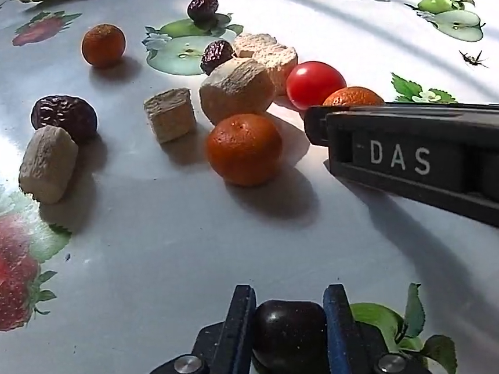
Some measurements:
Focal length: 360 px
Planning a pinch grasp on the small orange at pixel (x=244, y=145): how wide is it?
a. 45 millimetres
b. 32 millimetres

b

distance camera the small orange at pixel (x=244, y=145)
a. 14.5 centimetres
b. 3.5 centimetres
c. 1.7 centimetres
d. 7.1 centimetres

a

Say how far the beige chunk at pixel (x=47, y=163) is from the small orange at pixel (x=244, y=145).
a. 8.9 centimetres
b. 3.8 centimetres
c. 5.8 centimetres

a

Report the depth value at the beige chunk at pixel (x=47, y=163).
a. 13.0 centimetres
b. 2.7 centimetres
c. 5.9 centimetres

a

